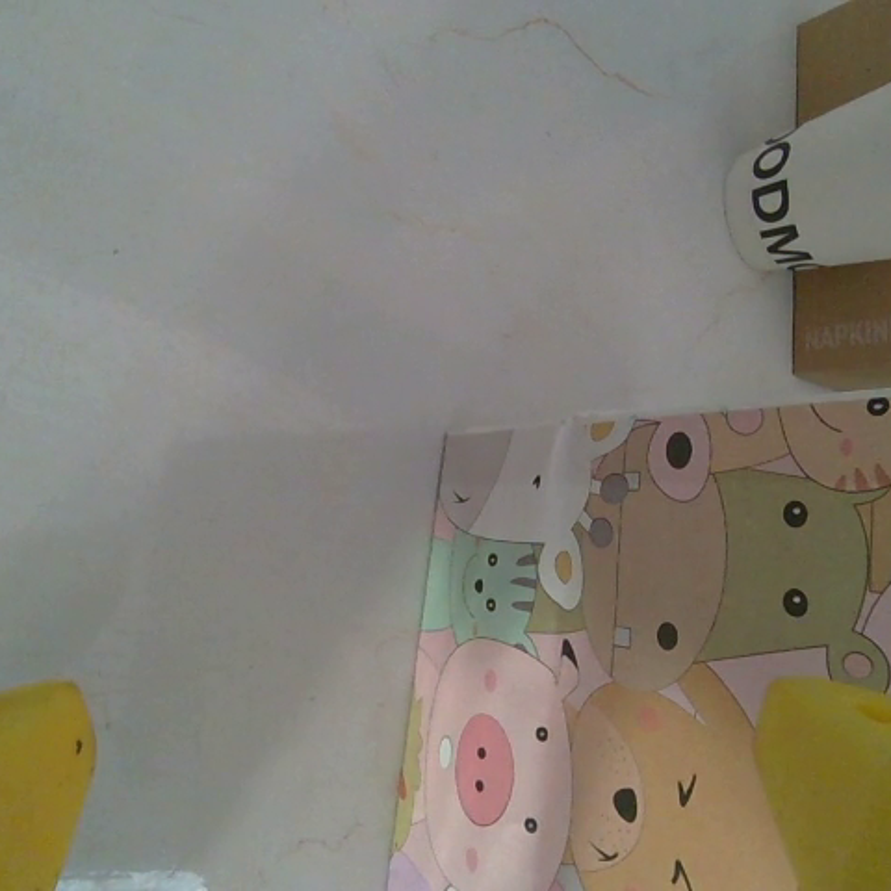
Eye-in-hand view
If the gripper's lateral error is its position minus the white cup at (886, 177)'s, with leftward positive in the camera view, is that error negative or positive?
positive
Scanning the photo from its right edge to its left, does the centre come before or after the white cup at (886, 177)?
after
